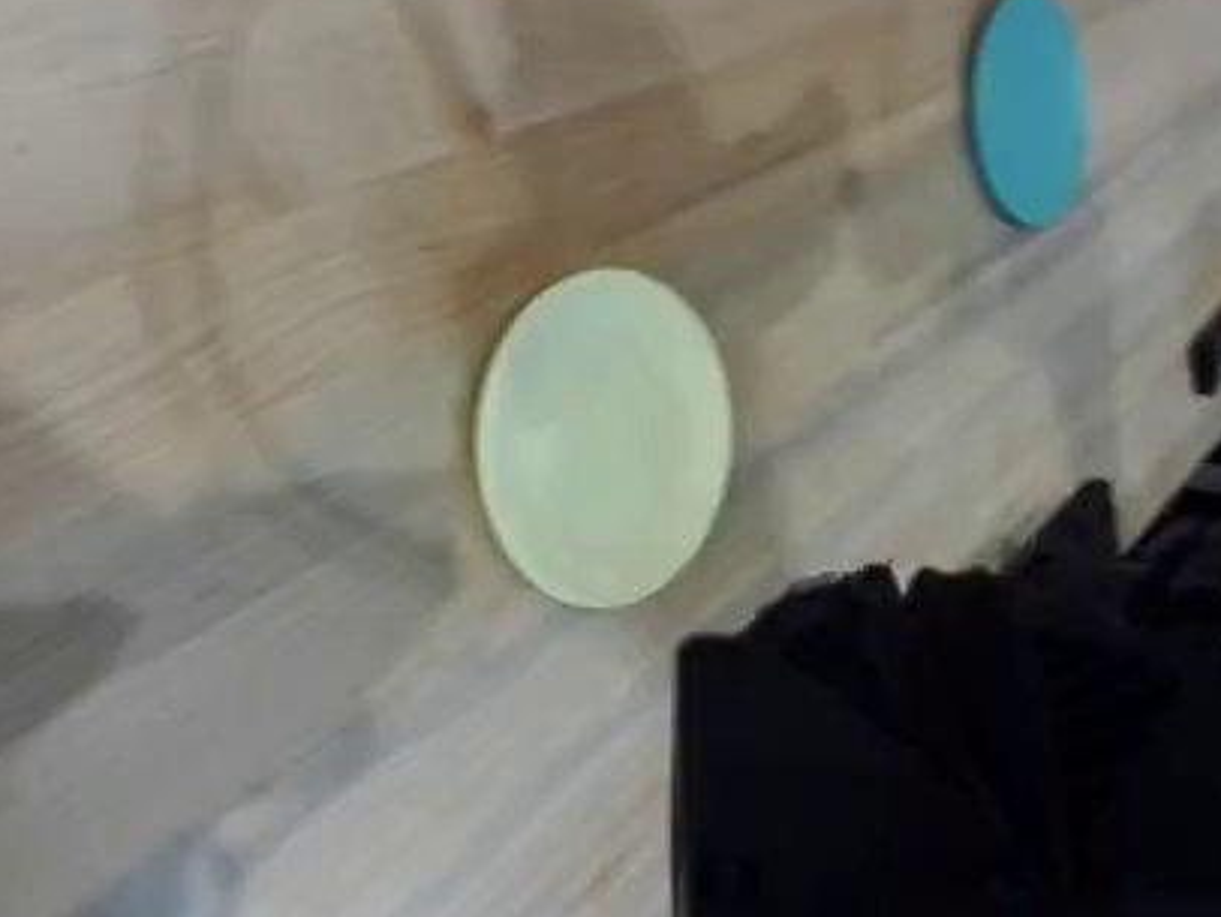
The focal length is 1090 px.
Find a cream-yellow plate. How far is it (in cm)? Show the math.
Pixel: (602, 398)
Endpoints: (604, 272), (604, 605)
Span in the image = 605 - 272 = 333 px
True span ≈ 11.5 cm
Distance from the camera = focal length × true span / span in the image = 1090 × 11.5 / 333 = 37.6 cm
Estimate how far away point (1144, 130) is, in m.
0.662
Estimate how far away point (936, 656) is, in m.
0.166
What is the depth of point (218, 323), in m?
0.286
